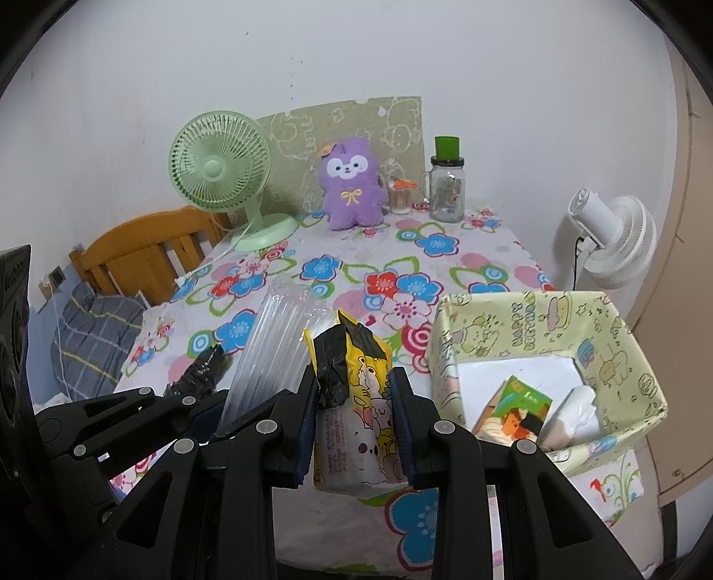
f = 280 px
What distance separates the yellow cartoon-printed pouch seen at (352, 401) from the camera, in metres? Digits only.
0.090
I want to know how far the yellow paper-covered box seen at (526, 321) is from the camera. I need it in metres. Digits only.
0.229
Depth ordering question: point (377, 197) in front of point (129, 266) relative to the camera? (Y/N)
Y.
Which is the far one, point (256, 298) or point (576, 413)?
point (256, 298)
